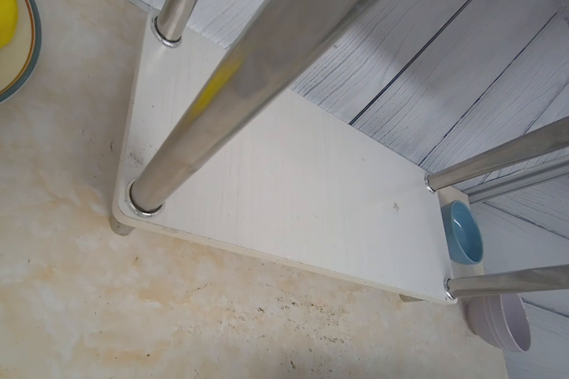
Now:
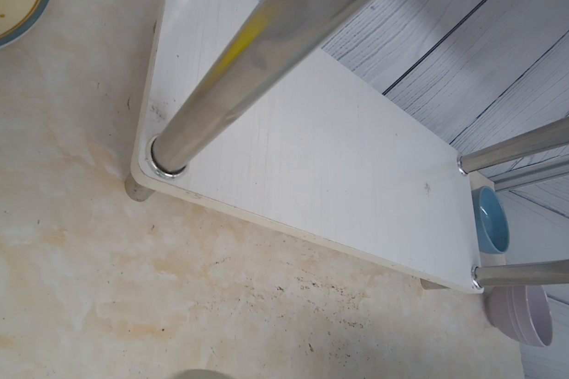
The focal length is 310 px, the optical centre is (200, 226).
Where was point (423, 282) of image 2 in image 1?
[400, 296]
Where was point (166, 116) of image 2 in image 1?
[143, 161]
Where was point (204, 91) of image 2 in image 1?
[169, 148]
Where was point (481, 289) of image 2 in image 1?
[454, 300]
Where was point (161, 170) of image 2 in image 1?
[139, 210]
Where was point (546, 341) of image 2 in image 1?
[524, 347]
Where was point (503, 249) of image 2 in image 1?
[477, 259]
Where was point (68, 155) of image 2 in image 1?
[56, 197]
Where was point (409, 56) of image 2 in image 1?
[373, 86]
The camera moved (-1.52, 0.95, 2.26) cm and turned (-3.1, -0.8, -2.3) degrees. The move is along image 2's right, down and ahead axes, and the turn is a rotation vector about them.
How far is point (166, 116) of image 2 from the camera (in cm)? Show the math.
In image 1: (143, 161)
Lens distortion: small, but non-square pixels can throw off triangulation
Estimated depth ≈ 21.5 cm
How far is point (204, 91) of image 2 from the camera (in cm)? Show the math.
In image 1: (169, 148)
Lens distortion: small, but non-square pixels can throw off triangulation
Estimated depth ≈ 14.8 cm
